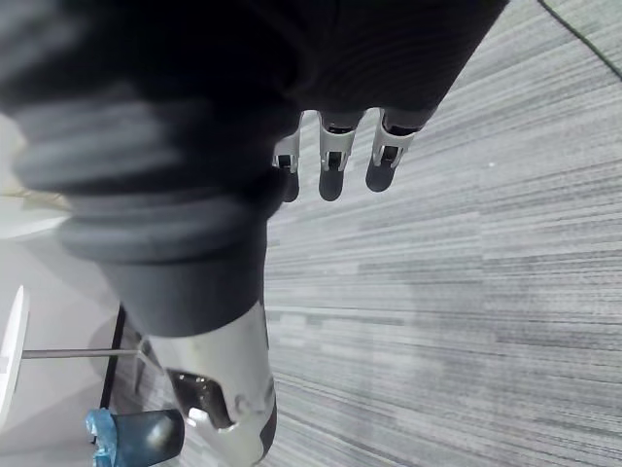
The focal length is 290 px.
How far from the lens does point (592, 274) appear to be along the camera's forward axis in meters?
0.464

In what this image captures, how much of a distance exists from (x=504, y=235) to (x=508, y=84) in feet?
1.078

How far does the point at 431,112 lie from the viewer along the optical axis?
84 millimetres

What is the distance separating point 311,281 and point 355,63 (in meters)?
0.844

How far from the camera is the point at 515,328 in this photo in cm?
51.8

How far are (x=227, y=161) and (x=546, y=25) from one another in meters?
0.859

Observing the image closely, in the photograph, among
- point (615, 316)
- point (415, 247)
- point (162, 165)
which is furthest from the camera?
point (415, 247)

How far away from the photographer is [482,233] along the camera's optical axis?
59.1 centimetres

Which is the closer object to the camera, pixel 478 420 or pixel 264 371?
pixel 264 371

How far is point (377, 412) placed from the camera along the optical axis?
655 millimetres

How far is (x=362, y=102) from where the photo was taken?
0.070m

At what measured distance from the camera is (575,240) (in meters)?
0.488

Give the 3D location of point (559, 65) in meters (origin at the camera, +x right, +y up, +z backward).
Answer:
(0.498, 0.340, -0.555)

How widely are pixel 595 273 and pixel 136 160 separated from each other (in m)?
0.651

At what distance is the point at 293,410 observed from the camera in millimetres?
818

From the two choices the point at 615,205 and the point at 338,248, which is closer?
the point at 615,205

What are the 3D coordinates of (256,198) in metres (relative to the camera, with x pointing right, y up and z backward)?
(-0.008, 0.008, -0.052)

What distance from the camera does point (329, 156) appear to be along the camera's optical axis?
0.496 feet

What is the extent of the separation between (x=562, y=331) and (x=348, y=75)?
24.14 inches

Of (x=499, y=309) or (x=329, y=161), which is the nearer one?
(x=329, y=161)

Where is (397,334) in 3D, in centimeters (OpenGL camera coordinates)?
(21.8, -20.8, -66.7)

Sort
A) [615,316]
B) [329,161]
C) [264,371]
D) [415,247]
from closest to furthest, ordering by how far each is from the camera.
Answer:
[264,371] < [329,161] < [615,316] < [415,247]

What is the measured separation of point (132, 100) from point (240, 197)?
2.0 centimetres
